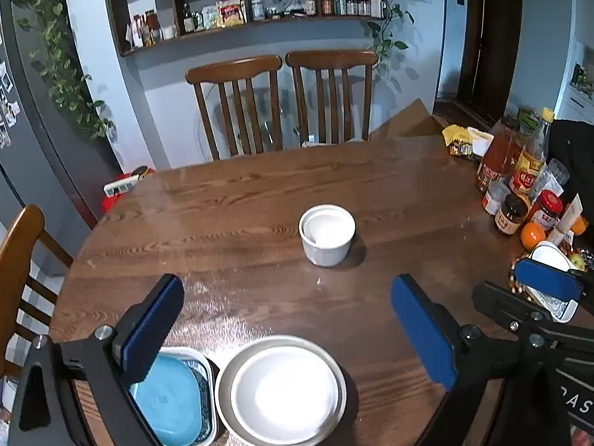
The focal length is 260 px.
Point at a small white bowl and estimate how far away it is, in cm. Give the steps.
Position in the image: (326, 233)
Opposite edges: (327, 204), (327, 267)
Size in pixels = 267 - 204 = 63 px
True size ≈ 9.8 cm
Distance from the camera = focal length * true size / size in pixels = 260 * 9.8 / 63 = 40.4 cm
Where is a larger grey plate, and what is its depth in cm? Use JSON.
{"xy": [226, 391], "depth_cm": 23.0}
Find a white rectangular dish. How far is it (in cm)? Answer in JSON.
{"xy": [214, 416], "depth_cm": 22.3}
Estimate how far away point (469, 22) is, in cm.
192.9
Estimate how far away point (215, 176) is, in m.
0.593
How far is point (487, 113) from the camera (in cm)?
232.8
